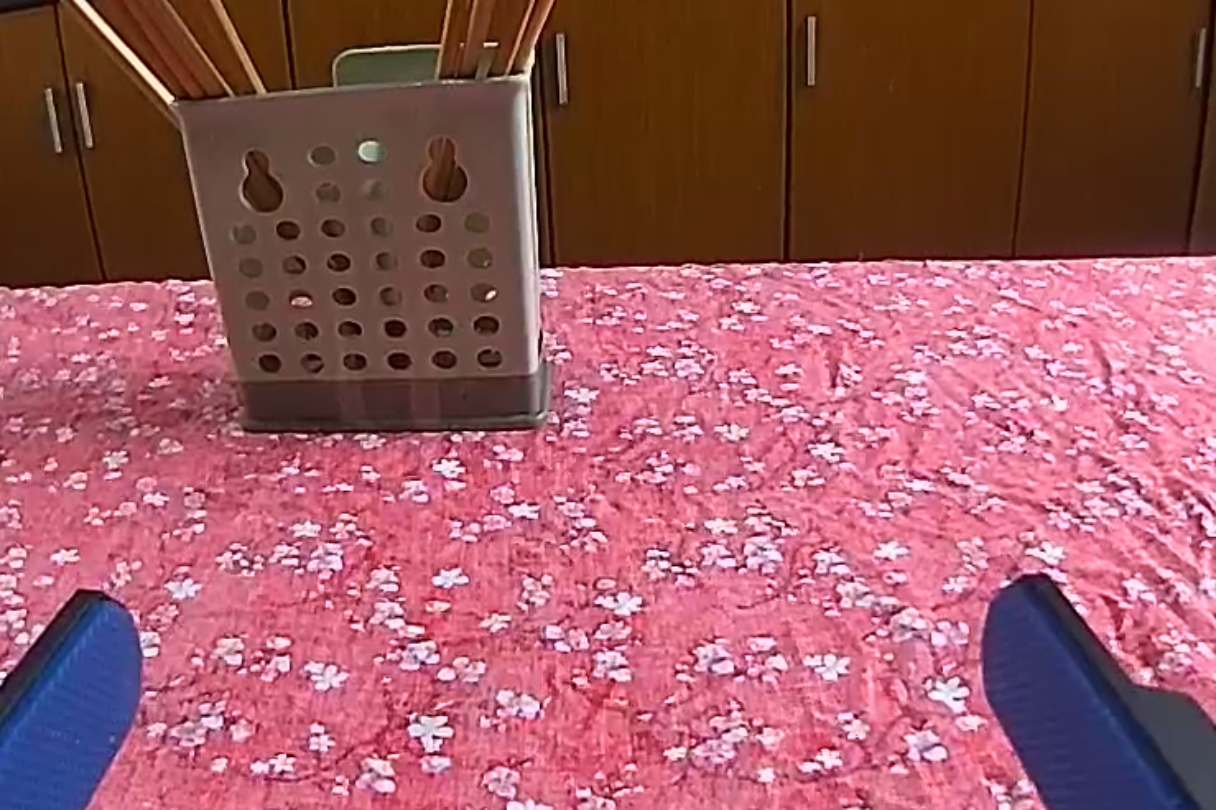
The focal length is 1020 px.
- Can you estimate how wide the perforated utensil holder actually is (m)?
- Approximately 0.129 m.
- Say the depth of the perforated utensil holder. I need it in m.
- Approximately 0.372 m.
